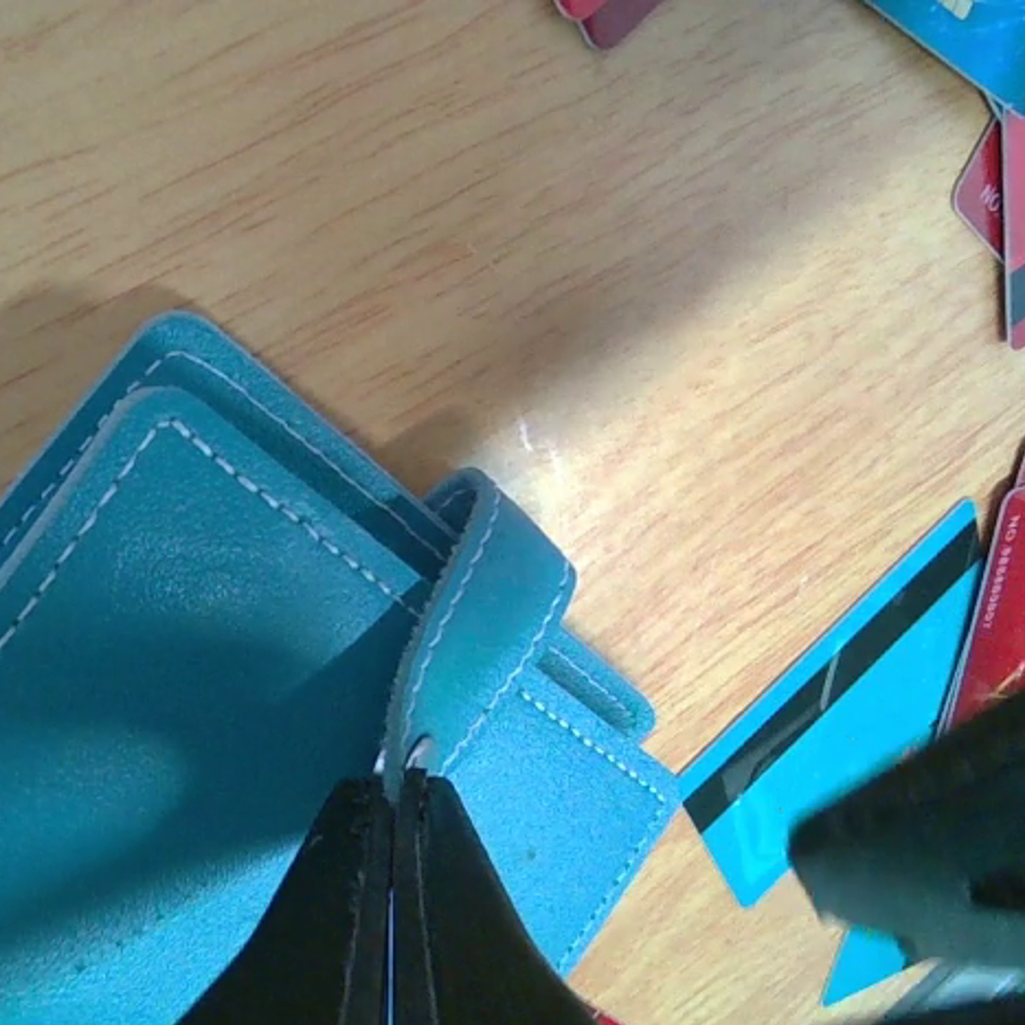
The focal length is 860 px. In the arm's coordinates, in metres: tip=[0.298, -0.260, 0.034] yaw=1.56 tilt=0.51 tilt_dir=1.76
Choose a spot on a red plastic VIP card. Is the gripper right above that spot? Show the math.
Red plastic VIP card: pixel (980, 185)
Where the gripper would land: (307, 716)
Offset right in the image ~ 0.118 m
Offset up in the image ~ 0.067 m
Image right, in the arm's axes = (cos(yaw), sin(yaw)) = (cos(1.56), sin(1.56)) = (0.011, 1.000)
Image up, in the arm's axes = (-sin(yaw), cos(yaw)) = (-1.000, 0.011)
Move = offset right * image right + offset up * image up = 0.118 * (0.011, 1.000) + 0.067 * (-1.000, 0.011) = (-0.066, 0.119) m
New position = tip + move = (0.298, -0.260) + (-0.066, 0.119) = (0.232, -0.141) m
Length of the move = sqrt((-0.066)**2 + 0.119**2) = 0.136 m
Lined up (within 0.02 m)? 0.136 >= 0.02, so no
